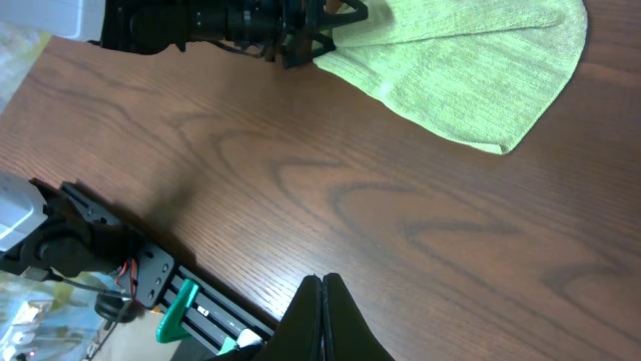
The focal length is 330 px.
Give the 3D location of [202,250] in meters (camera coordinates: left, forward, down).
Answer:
(0.156, 0.440, 0.096)

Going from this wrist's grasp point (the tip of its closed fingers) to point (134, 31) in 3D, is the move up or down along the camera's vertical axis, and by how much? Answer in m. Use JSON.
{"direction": "up", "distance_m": 0.162}

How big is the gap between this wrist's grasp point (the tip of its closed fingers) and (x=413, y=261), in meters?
0.278

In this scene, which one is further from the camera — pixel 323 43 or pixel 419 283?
pixel 323 43

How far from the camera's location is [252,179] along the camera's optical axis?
445 mm

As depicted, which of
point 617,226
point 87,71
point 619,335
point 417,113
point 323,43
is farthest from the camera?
point 87,71

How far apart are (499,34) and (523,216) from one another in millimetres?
219

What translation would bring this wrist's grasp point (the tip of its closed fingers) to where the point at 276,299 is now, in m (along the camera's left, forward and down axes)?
(0.048, 0.292, 0.108)

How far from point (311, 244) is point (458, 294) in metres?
0.166

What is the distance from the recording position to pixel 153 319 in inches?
17.10

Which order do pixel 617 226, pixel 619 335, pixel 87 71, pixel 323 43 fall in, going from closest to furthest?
pixel 619 335 < pixel 617 226 < pixel 323 43 < pixel 87 71

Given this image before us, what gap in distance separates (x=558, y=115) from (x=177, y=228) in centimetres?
49.1

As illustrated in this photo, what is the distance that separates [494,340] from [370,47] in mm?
369

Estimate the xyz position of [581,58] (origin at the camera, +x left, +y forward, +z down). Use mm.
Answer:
(-285, 348, -130)

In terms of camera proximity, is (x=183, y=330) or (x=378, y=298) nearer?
(x=378, y=298)

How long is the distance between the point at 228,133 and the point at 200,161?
0.060 meters

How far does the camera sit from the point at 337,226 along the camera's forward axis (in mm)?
387

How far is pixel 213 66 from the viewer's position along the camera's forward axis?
53.2 cm

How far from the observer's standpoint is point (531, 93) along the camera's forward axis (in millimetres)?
353

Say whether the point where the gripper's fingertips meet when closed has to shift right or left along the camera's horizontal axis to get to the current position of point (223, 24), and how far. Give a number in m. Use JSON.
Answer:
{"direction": "left", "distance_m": 0.097}

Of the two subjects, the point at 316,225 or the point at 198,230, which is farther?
the point at 198,230

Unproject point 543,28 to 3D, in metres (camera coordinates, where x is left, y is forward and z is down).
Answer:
(-0.259, 0.369, -0.172)

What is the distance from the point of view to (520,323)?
30.1 cm

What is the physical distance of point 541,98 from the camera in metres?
0.348

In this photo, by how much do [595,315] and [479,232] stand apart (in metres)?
0.114

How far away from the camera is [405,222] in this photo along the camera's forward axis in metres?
0.362

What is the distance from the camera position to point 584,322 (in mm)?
286
